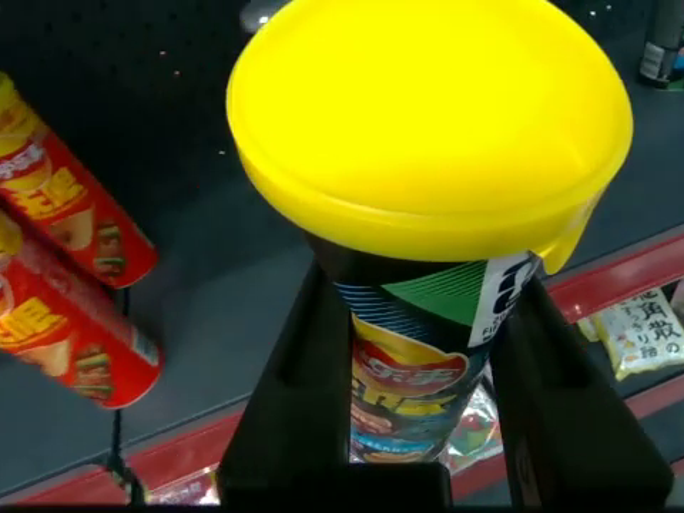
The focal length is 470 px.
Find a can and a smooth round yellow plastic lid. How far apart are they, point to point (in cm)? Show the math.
Can: pixel (3, 291), depth ≈ 28.1 cm
Smooth round yellow plastic lid: pixel (431, 113), depth ≈ 6.7 cm
Offset in the image plane ≈ 23.9 cm
Depth offset = 28.1 - 6.7 = 21.4 cm
Straight-line distance = sqrt(offset in the image plane^2 + depth offset^2) = sqrt(23.9^2 + 21.4^2) = 32.1 cm
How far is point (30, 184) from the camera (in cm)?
38.4
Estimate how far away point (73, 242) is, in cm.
43.3
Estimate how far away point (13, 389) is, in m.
0.435
